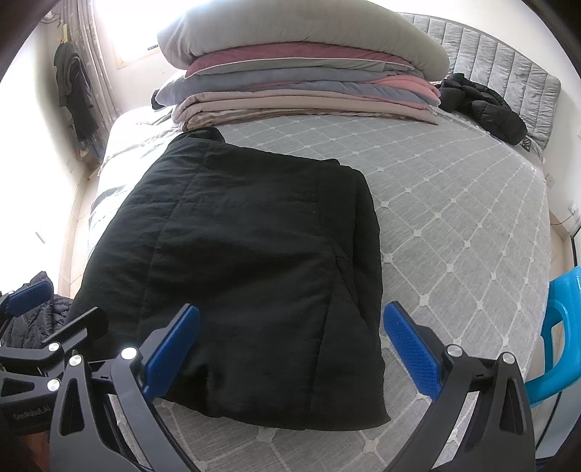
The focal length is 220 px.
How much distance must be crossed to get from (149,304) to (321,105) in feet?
2.06

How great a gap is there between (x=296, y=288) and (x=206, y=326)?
78 millimetres

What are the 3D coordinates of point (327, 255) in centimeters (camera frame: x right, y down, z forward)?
(3.0, 1.1, 19.1)

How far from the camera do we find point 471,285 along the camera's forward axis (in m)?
0.22

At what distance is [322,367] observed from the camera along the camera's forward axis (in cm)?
13.6

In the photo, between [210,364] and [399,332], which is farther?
[210,364]

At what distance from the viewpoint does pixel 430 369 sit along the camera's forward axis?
0.204 ft

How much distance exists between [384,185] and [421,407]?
32.9 centimetres

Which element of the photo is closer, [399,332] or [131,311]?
[399,332]

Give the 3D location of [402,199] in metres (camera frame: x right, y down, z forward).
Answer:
(0.176, -0.070, 0.324)

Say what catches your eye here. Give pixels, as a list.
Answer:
- blue plastic chair [563, 327]

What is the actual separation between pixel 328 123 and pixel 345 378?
1.837ft

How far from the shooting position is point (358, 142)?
1.467 ft

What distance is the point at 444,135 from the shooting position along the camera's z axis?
0.50 m

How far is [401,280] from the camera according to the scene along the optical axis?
23.9cm

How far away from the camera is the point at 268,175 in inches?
10.52

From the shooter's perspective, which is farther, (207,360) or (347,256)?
(347,256)

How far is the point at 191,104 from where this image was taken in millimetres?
518
